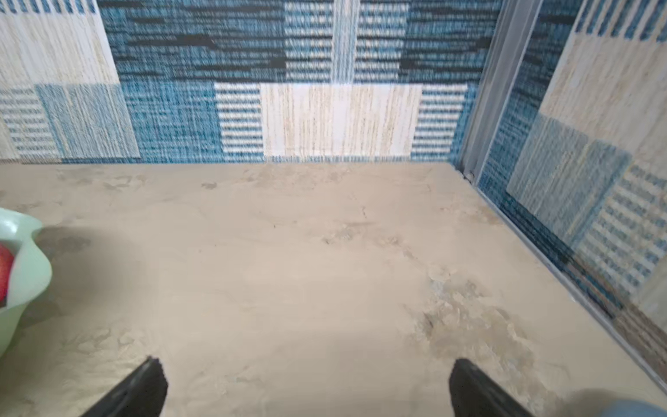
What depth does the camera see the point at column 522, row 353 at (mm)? Around 232 millimeters.
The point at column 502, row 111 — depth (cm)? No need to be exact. Maybe 47 centimeters.
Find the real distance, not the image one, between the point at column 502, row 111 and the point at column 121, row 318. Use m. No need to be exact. Somewhere around 0.55 meters.
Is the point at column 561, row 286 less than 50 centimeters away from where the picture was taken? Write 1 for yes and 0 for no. 1
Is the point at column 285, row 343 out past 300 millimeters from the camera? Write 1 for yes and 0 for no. 0
